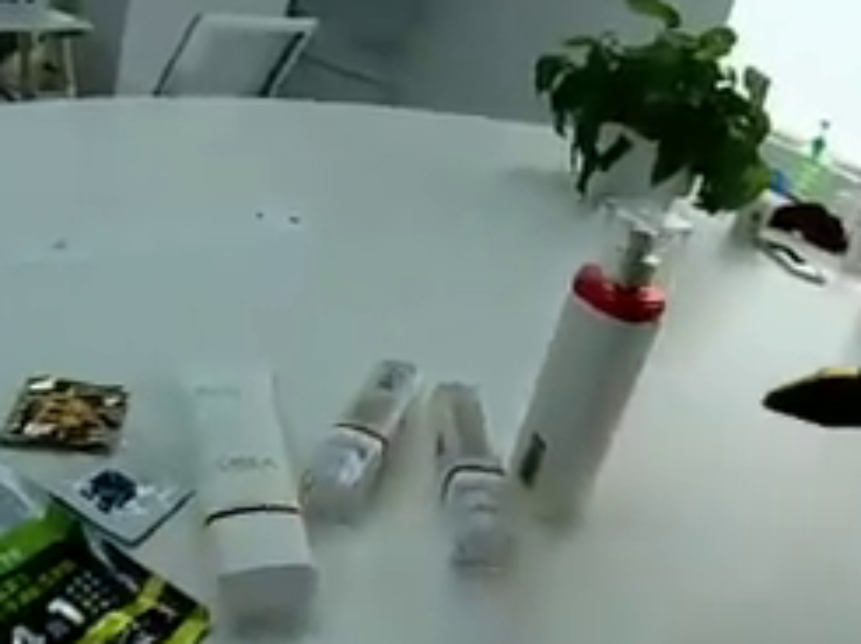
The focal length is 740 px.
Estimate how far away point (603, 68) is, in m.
0.980
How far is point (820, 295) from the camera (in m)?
1.045
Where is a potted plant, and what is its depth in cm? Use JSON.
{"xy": [656, 117], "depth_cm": 93.6}
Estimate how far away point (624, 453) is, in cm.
47.7
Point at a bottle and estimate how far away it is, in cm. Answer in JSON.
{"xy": [610, 320], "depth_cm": 33.2}
